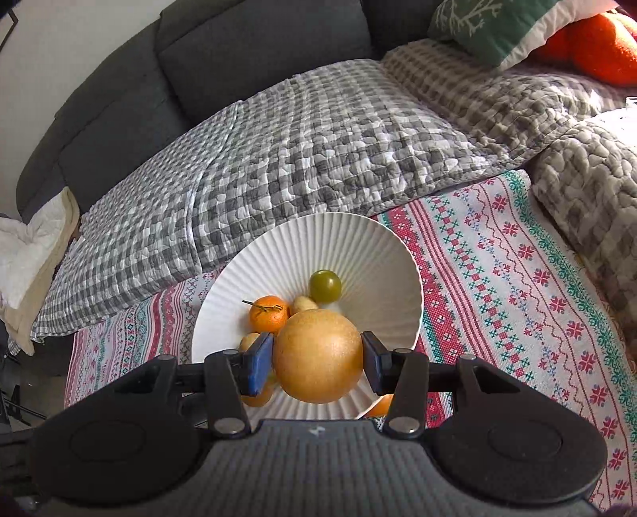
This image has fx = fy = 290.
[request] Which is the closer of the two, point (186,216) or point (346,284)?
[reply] Point (346,284).
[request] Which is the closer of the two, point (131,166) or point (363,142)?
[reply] Point (363,142).
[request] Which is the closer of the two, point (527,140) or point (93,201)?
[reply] Point (527,140).
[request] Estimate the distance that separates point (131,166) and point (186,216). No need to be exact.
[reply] 62cm.
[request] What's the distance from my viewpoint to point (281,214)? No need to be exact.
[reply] 33cm.
